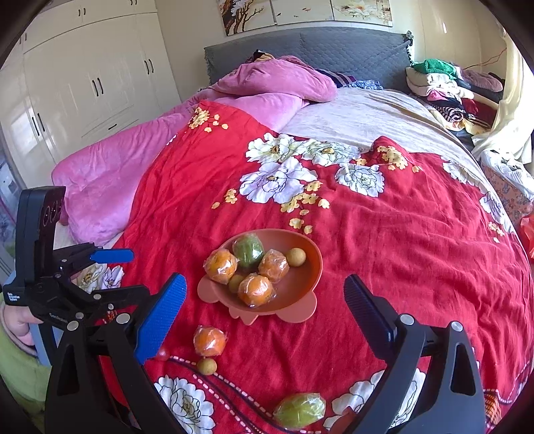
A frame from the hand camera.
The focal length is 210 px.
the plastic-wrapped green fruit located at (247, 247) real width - 1.5 in.
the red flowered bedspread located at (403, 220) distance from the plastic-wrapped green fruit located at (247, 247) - 9.5 in.
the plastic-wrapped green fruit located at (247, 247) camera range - 10.7 in.
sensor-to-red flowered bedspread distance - 10.5 in.
